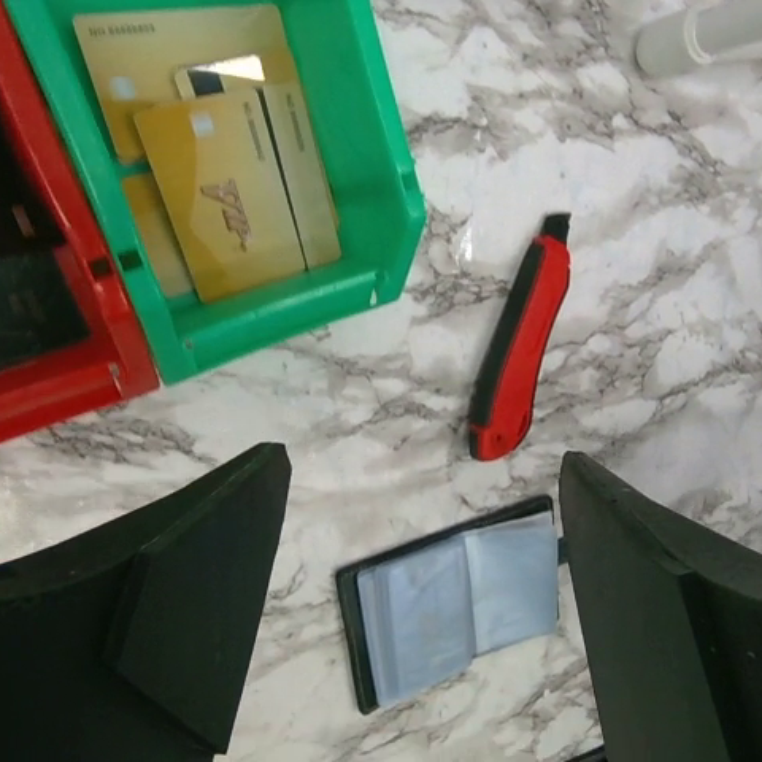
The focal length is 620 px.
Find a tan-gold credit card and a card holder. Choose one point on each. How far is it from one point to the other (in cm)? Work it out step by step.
Tan-gold credit card: at (134, 51), depth ~ 25.5 cm
Card holder: at (434, 548), depth ~ 38.7 cm
Difference in the image plane ~ 26.9 cm
Depth difference = 38.7 - 25.5 = 13.2 cm
Total distance = sqrt(difference in the image plane**2 + depth difference**2) = sqrt(26.9**2 + 13.2**2) = 30.0 cm
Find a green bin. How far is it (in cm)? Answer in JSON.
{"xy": [194, 337], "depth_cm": 25.9}
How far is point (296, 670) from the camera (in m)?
0.367
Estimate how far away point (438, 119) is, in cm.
34.4
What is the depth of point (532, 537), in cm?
41.5
